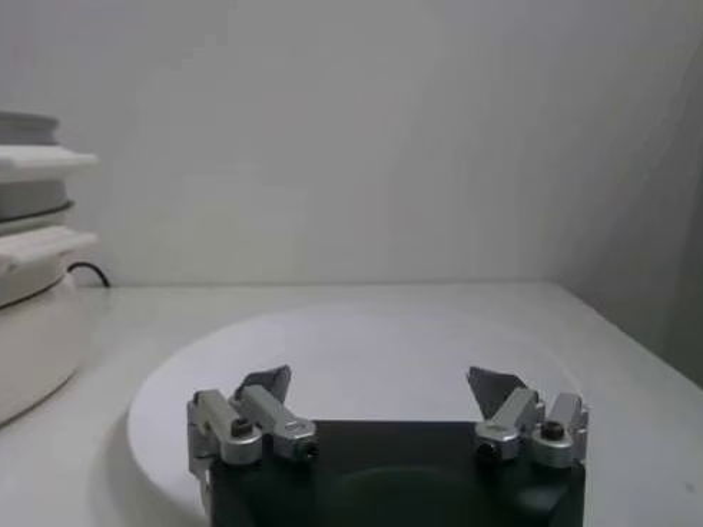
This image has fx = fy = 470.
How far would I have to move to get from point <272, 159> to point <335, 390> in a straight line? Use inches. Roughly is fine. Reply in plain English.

The estimated distance from point <335, 390> to point <272, 159> is 14 inches.

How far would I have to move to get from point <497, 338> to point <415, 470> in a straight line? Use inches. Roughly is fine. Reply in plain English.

The estimated distance from point <415, 470> to point <497, 338> is 12 inches.

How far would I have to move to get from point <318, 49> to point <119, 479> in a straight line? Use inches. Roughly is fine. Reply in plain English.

The estimated distance from point <119, 479> to point <318, 49> is 20 inches.

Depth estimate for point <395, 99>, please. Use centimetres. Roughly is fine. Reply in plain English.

The distance from the camera to point <395, 99> is 60 centimetres.

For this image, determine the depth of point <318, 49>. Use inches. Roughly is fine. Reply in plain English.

Along the camera's viewing axis, point <318, 49> is 23 inches out.

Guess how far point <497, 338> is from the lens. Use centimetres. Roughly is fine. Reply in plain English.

Measured from the camera, point <497, 338> is 42 centimetres away.

